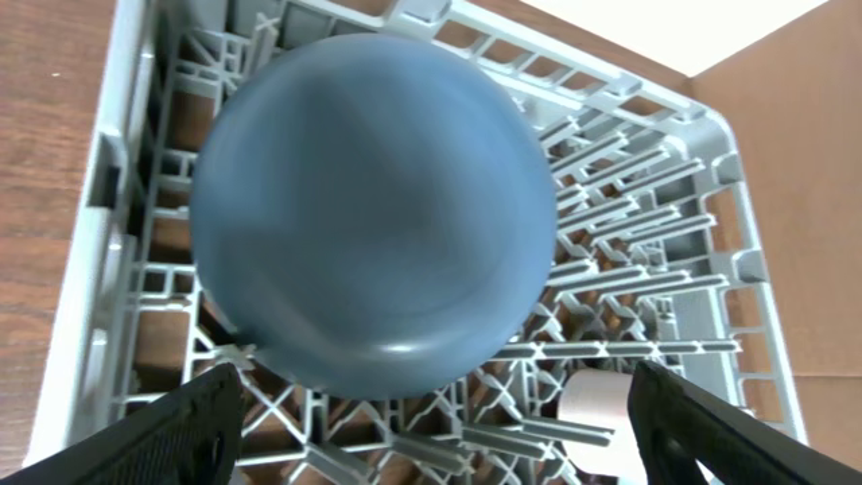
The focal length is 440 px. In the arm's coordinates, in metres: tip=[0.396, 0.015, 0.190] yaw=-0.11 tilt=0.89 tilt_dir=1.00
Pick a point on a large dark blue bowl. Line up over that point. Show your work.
Large dark blue bowl: at (375, 213)
Spot straight below the gripper: (275, 395)
Offset right in the picture ≈ 0.018 m
Offset up in the picture ≈ 0.079 m
Picture right, in the arm's axes = (cos(yaw), sin(yaw)) = (cos(-0.11), sin(-0.11)) = (0.994, -0.110)
Picture up, in the arm's axes = (-sin(yaw), cos(yaw)) = (0.110, 0.994)
Move = offset right × picture right + offset up × picture up = 0.018 × (0.994, -0.110) + 0.079 × (0.110, 0.994) = (0.027, 0.077) m
Target = tip + move = (0.396, 0.015) + (0.027, 0.077) = (0.423, 0.092) m
Distance to move = √(0.027² + 0.077²) = 0.082 m
Lined up already (within 0.02 m)? 0.082 ≥ 0.02, so no
